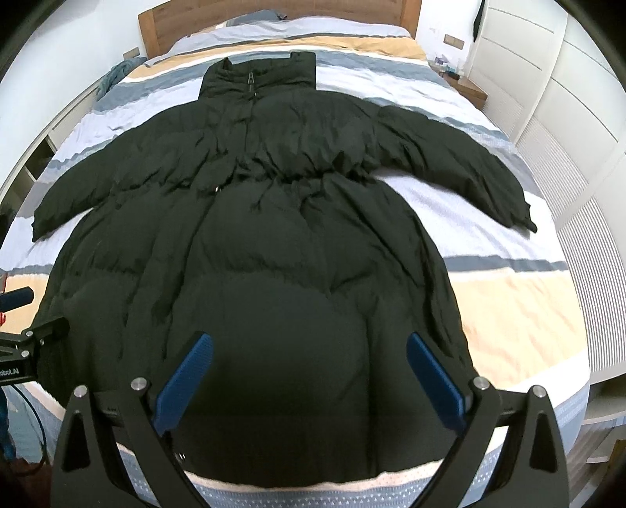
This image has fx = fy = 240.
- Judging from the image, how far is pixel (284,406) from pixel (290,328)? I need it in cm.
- 5.9 centimeters.
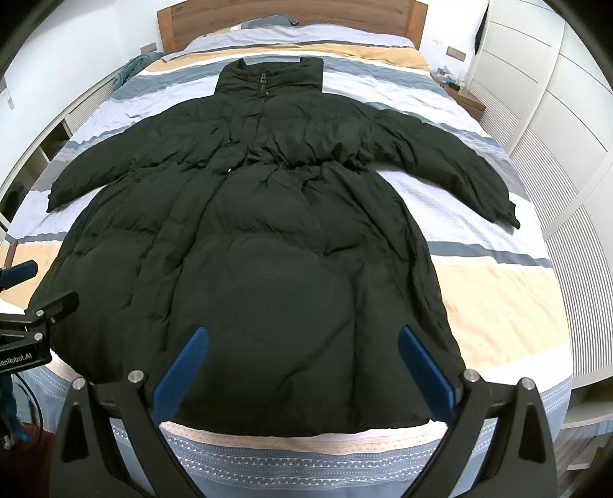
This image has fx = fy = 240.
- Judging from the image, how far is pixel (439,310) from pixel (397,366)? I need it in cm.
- 8.7 centimeters.
